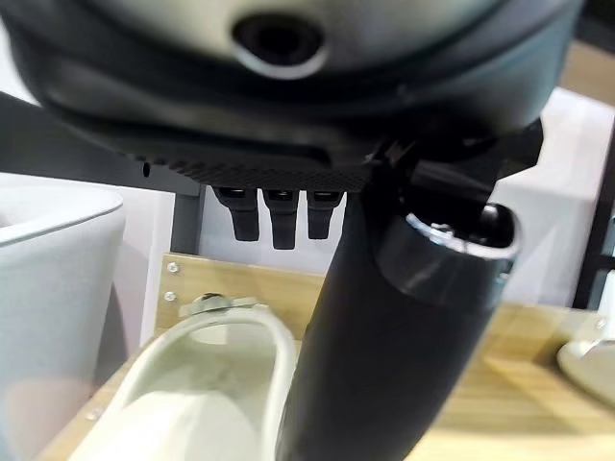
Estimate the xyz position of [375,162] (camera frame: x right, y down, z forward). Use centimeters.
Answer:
(1.2, -1.7, 6.2)

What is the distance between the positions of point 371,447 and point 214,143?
0.280 feet

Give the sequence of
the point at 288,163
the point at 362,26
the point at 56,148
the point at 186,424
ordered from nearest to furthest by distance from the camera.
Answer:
the point at 362,26 → the point at 288,163 → the point at 56,148 → the point at 186,424

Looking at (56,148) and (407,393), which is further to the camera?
(56,148)

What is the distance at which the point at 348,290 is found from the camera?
6.9 cm

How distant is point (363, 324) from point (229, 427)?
0.15 m

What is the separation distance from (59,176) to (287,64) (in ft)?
0.46

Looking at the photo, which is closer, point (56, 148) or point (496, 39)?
point (496, 39)

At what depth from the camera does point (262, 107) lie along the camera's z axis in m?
0.05

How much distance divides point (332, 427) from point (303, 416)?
1.1cm

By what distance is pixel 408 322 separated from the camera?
6.0cm

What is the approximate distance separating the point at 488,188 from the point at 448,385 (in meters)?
0.05

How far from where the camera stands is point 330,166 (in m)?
0.06

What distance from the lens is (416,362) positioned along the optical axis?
0.06 metres

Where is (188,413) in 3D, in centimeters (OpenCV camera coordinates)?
(-8.1, 10.6, 17.9)

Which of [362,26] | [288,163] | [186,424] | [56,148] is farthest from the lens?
[186,424]

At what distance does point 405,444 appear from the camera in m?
0.08

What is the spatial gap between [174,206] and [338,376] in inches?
14.79

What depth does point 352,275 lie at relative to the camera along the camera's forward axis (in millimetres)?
68

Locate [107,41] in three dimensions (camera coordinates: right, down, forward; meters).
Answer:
(-0.032, -0.030, 0.043)

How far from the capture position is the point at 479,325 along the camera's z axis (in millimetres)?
62

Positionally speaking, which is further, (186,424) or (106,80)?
(186,424)

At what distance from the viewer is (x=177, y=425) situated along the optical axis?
170 millimetres
